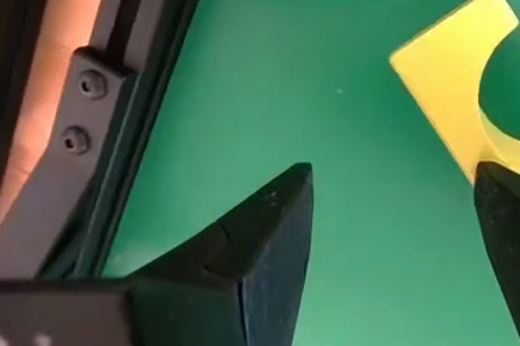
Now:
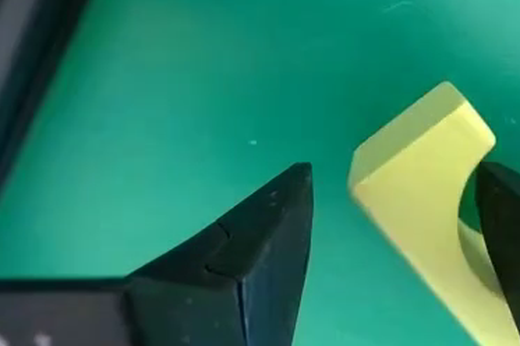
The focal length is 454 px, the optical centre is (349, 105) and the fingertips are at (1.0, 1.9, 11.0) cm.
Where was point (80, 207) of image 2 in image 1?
[205, 152]
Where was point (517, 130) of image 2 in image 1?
out of view
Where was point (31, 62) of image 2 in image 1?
[165, 36]
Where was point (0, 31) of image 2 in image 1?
[143, 13]
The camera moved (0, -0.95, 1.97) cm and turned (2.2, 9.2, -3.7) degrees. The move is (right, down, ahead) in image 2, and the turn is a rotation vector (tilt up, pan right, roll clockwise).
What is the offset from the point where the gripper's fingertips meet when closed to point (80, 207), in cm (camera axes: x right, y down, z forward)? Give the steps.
In image 1: (205, 152)
Lens distortion: small
Corrected for the turn = (205, 152) rotated by (-2.2, -9.2, 3.7) degrees = (115, 161)
Disparity in y = 161 - 207 = -46 px
Pixels from centre = 161 - 105 = 56 px
Depth = (focal length · move down - pixels from centre · move ahead) / disparity = (454 · (-0.95) - 56 · 1.97) / (-46) = (-431.3 - 110.32) / (-46) = -541.62 / (-46) = 11.8 cm
Right of the camera = (x - centre x) · depth / focal length = (80 - 349) · 11.8 / 454 = -7.0 cm
Down from the camera = (y - centre y) · depth / focal length = (207 - 105) · 11.8 / 454 = 2.7 cm
Offset = (right, down, depth) - fingertips = (-7.0, 2.7, 11.8) - (1.0, 1.9, 11.0) = (-8.0, 0.8, 0.8) cm
If I closed now, would that point be between the fingertips? no
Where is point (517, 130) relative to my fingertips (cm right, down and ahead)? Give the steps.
In image 1: out of view, so can't triangulate
Estimated depth ≈ 11.1 cm
Right of the camera = (x - centre x) · depth / focal length = (517 - 349) · 11.1 / 454 = 4.1 cm
Down from the camera = (y - centre y) · depth / focal length = (130 - 105) · 11.1 / 454 = 0.6 cm
Offset = (right, down, depth) - fingertips = (4.1, 0.6, 11.1) - (1.0, 1.9, 11.0) = (3.1, -1.3, 0.1) cm
If I closed now, would that point be between the fingertips? maybe
